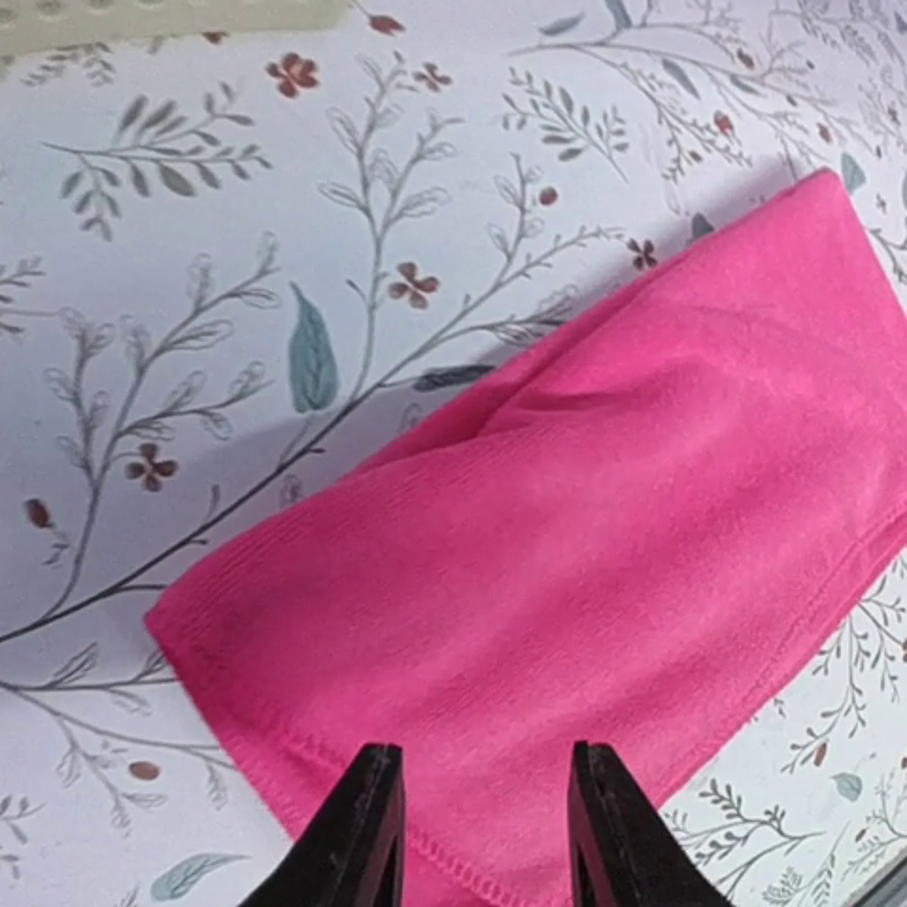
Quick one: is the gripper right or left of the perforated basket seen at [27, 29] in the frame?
right
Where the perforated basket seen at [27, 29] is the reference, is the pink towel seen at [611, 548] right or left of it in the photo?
right
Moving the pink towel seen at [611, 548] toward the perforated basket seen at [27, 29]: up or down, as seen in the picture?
up
